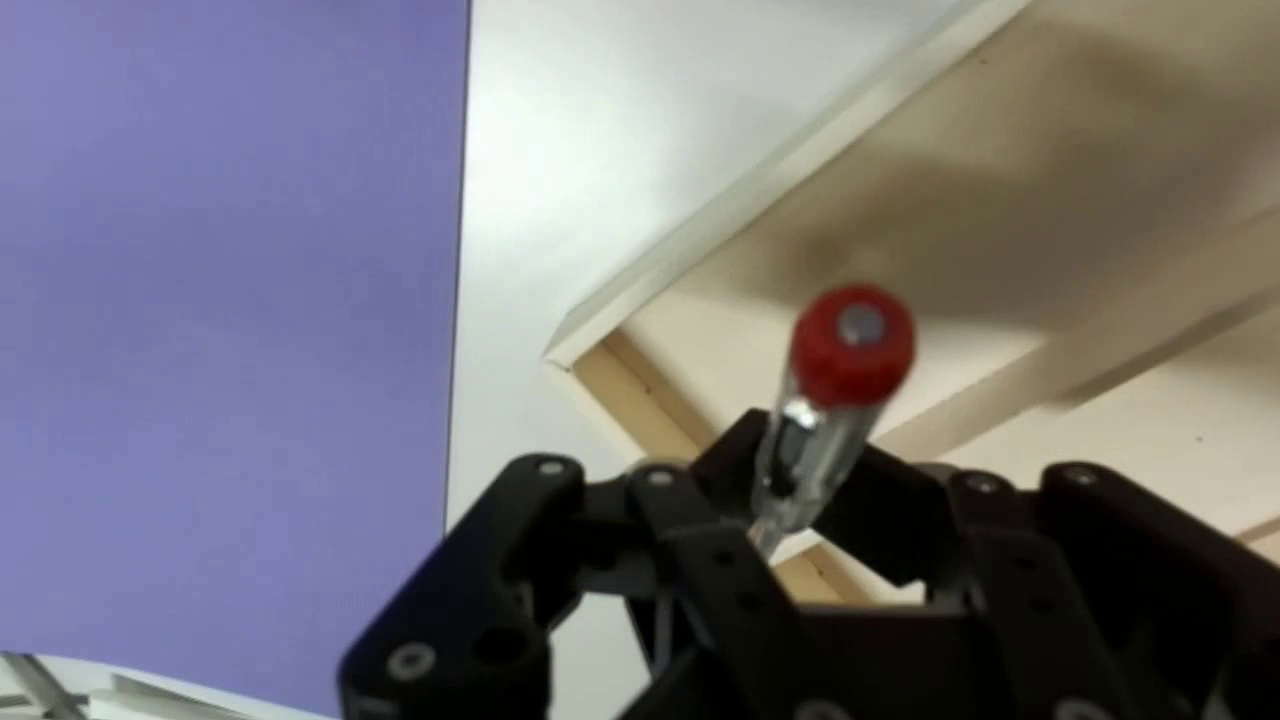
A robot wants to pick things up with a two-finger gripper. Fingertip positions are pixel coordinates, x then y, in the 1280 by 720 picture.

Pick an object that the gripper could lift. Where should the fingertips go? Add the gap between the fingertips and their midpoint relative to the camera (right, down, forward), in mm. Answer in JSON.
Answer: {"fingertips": [[1016, 330], [1057, 427]], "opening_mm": 34, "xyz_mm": [107, 4, 200]}

